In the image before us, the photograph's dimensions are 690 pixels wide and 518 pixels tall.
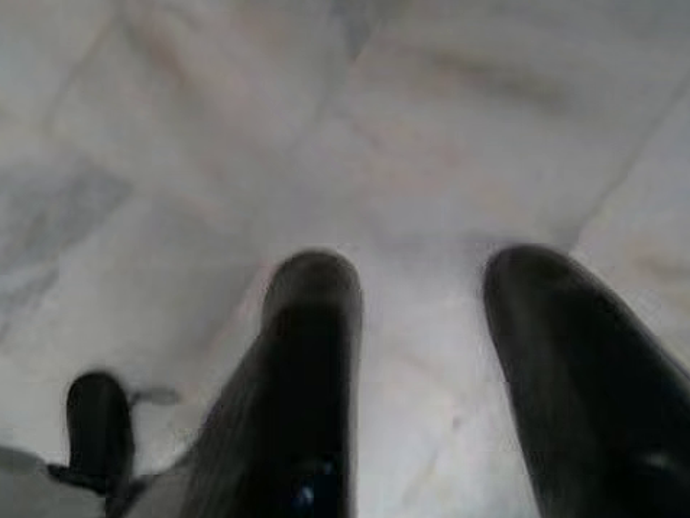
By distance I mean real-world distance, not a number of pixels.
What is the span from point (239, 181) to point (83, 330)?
243 millimetres

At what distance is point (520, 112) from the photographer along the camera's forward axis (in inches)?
25.72

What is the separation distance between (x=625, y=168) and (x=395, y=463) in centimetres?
41.3

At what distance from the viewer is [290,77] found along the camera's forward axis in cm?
66.2

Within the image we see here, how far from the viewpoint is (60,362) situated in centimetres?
64.7

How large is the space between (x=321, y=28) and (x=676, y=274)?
48.2 centimetres

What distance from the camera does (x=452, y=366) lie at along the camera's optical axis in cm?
63.5

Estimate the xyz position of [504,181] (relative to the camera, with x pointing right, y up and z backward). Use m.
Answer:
(0.176, 0.085, -0.647)

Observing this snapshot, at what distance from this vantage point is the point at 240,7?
2.202 feet

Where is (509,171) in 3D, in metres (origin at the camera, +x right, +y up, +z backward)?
(0.183, 0.097, -0.648)

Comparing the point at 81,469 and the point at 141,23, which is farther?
the point at 141,23

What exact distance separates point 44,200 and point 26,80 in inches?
5.75

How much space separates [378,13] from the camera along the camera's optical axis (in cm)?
66.4

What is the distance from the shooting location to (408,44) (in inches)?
26.01

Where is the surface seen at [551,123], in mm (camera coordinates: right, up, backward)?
(231, 151, -652)

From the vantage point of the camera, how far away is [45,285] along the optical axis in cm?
65.4

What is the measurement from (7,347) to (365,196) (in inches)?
17.25

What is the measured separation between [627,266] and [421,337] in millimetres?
240

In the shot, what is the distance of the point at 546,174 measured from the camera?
648mm
